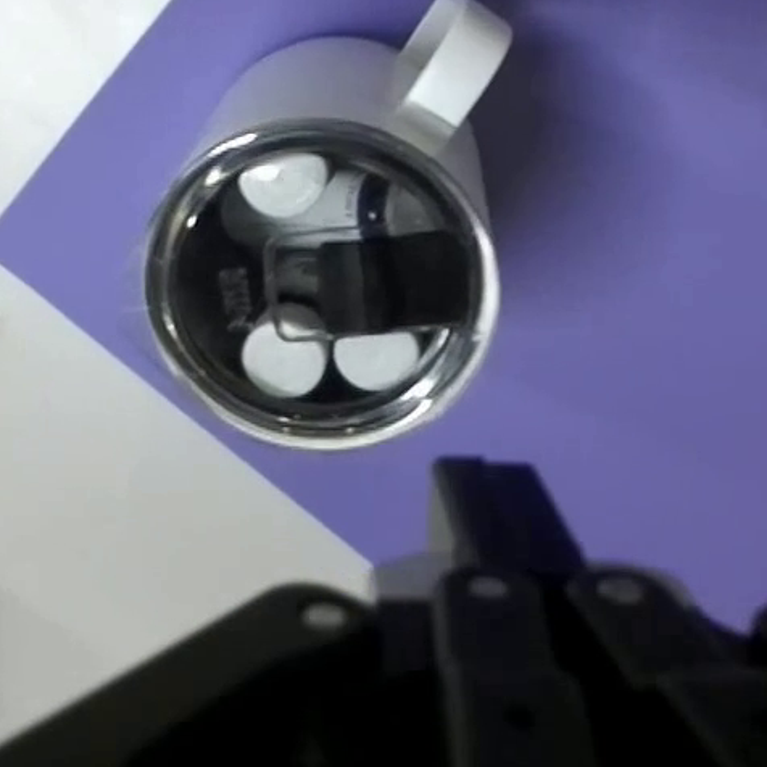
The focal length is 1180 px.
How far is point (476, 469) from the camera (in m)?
0.162
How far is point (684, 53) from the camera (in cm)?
34.0
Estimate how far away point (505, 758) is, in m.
0.092
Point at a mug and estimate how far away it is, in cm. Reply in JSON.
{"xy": [324, 224], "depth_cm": 29.0}
